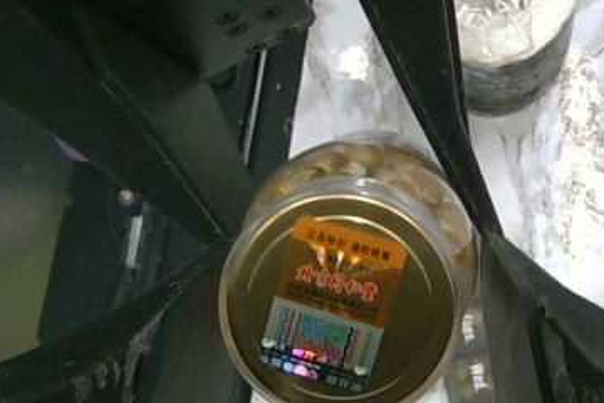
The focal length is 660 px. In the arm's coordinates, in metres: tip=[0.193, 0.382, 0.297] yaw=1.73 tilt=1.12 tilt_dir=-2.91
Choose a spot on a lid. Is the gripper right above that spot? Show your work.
Lid: pixel (338, 286)
Going straight down, the gripper lands at: (361, 251)
Gap right in the image ≈ 0.004 m
Gap up in the image ≈ -0.010 m
Image right, in the arm's axes = (cos(yaw), sin(yaw)) = (cos(1.73), sin(1.73)) = (-0.159, 0.987)
Image up, in the arm's axes = (-sin(yaw), cos(yaw)) = (-0.987, -0.159)
Move = gap right × image right + gap up × image up = 0.004 × (-0.159, 0.987) + (-0.010) × (-0.987, -0.159) = (0.009, 0.006) m
Target = tip + move = (0.193, 0.382) + (0.009, 0.006) = (0.202, 0.388) m
Distance to move = √(0.009² + 0.006²) = 0.011 m
Lined up (within 0.02 m)? 0.011 < 0.02, so yes
